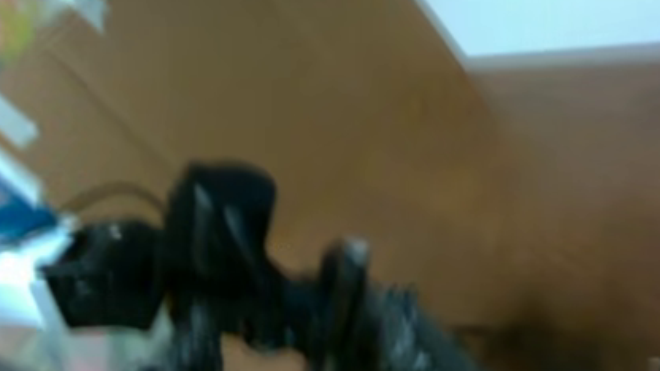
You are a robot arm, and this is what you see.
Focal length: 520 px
Need depth of the surface at 273,34 from the camera. Measure in millimetres. No need to be exact. Around 985 mm
What's farther from the viewpoint: the surface at 583,357 or the surface at 64,351? The surface at 64,351
Please report the distance between the lens and the surface at 554,138. Measure in millimetres. No need to be exact. Around 696 mm
What depth would a depth sensor at the camera report for the surface at 289,149 in millimetres? No need to be exact. Around 1039 mm
Please determine whether the surface at 608,45 is closer to the camera than the surface at 162,159. Yes
Work out how far the surface at 162,159 is from the surface at 583,357. Measure in millimetres. No need to be exact. Around 769 mm
